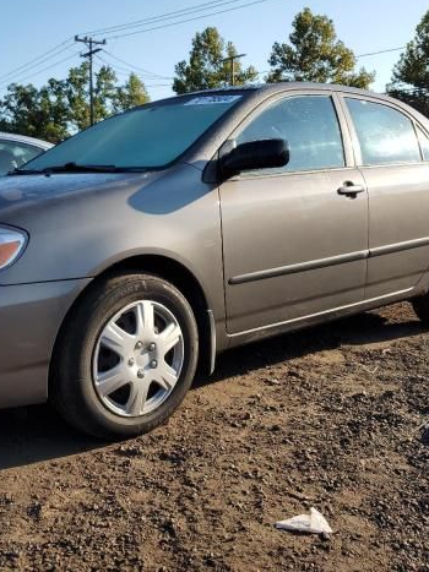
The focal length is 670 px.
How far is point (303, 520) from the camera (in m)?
2.223
